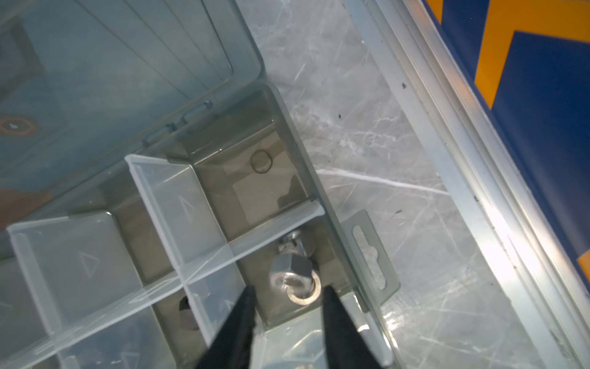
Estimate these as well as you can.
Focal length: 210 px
Input: Can you tell how far the spot at 243,135 is from the camera?
[A] 9.5 centimetres
[B] 15.0 centimetres
Output: B
Input: Give me the range from the camera to the spot at 71,111.
[A] 16.3 centimetres
[B] 35.6 centimetres
[C] 3.4 centimetres
[D] 7.5 centimetres
Output: A
Input: Tell me the distance between the camera and the spot at 276,170.
[A] 10.5 centimetres
[B] 7.4 centimetres
[C] 15.0 centimetres
Output: C
Input: distance between the spot at 486,42 and the spot at 135,261?
[A] 51.4 centimetres
[B] 30.9 centimetres
Output: B
Input: Distance of the spot at 486,42 from the lens?
[A] 25.3 centimetres
[B] 15.7 centimetres
[C] 41.0 centimetres
Output: B
Input: What is the depth value of the spot at 492,287?
[A] 4.9 centimetres
[B] 2.8 centimetres
[C] 14.1 centimetres
[D] 8.3 centimetres
Output: C
